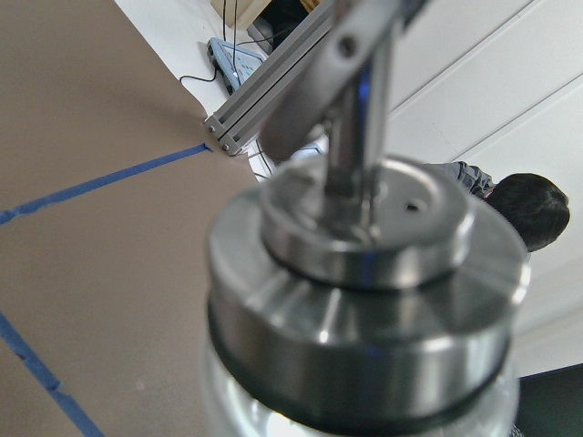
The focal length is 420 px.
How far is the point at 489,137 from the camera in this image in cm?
222.2

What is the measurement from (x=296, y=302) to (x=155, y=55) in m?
0.59

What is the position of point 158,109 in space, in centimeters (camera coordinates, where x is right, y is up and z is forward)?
(-17.6, 14.1, 55.1)

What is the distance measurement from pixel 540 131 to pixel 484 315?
237.3cm

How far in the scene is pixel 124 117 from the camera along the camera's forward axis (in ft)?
1.62

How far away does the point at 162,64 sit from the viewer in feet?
2.04

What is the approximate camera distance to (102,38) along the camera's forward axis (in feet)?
1.80

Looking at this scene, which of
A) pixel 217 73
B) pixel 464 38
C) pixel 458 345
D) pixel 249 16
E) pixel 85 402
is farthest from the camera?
pixel 464 38

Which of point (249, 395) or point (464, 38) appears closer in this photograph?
point (249, 395)

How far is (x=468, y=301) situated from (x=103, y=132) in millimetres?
430

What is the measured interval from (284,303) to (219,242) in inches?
1.37

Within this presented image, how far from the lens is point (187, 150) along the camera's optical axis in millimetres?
548

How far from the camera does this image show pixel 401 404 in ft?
0.42

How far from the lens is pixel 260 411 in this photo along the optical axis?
5.56 inches

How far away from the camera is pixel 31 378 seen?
281mm

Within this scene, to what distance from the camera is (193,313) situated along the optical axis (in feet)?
1.35

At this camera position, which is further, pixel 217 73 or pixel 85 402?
pixel 217 73

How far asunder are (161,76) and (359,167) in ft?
1.78

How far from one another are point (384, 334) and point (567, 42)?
2.40m

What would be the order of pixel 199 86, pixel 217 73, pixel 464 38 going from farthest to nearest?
pixel 464 38 → pixel 217 73 → pixel 199 86

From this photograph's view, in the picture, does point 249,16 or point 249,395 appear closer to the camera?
point 249,395

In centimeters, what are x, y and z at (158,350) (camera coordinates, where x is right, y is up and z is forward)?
(-11.5, -11.5, 36.2)

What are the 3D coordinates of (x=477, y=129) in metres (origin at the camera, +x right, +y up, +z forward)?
(0.985, 0.465, 2.240)
